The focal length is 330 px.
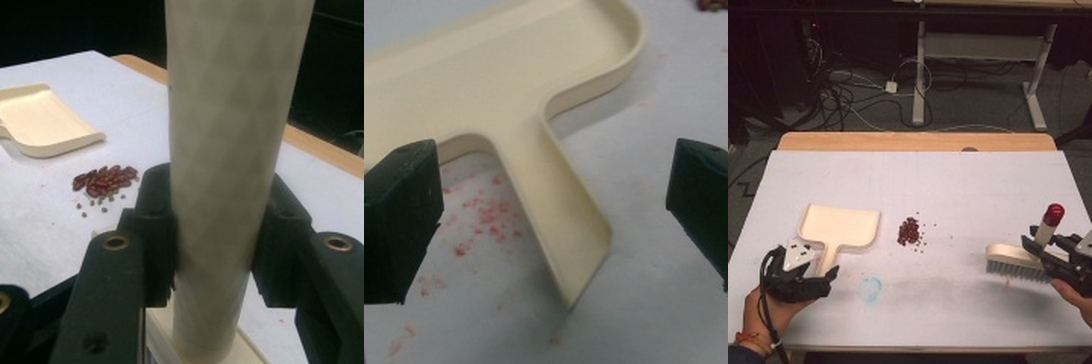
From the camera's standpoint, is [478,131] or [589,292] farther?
[478,131]

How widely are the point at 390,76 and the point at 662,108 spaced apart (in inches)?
6.21

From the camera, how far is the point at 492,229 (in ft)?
0.48

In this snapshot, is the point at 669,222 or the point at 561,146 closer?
the point at 669,222

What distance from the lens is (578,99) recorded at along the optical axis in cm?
17.2

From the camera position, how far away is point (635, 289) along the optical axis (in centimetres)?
13.1

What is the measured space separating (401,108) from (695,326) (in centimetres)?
17.8

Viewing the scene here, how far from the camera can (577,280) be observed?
134 mm

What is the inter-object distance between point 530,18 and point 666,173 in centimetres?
13.3

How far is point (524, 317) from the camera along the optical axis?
12.9 centimetres

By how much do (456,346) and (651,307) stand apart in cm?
7.7

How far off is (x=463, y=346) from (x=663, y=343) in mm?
75

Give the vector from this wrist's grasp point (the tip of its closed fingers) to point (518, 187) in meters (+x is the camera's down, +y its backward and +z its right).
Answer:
(0.007, -0.045, -0.015)

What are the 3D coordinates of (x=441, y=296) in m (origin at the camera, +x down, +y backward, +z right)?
(0.047, -0.135, -0.043)

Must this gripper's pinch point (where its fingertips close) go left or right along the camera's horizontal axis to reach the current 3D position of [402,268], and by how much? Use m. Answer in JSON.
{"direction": "left", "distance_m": 0.037}

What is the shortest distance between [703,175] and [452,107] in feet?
0.45

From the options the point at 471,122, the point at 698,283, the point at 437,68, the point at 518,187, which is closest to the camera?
the point at 698,283

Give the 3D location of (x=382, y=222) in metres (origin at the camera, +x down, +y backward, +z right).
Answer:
(0.009, -0.071, -0.036)

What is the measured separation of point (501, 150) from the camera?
0.529ft

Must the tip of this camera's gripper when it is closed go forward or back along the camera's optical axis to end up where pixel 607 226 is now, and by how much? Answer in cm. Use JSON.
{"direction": "forward", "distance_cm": 3.6}

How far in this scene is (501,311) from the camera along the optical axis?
130mm

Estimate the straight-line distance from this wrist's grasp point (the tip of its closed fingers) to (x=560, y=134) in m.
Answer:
0.06

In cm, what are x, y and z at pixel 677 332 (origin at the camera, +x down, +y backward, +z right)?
(5.6, -12.3, 4.9)

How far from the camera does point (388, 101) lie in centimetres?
18.7

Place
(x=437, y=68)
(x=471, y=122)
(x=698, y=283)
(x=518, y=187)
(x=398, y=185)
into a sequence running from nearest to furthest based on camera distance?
(x=398, y=185) → (x=698, y=283) → (x=518, y=187) → (x=471, y=122) → (x=437, y=68)

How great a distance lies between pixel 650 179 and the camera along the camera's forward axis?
0.498ft
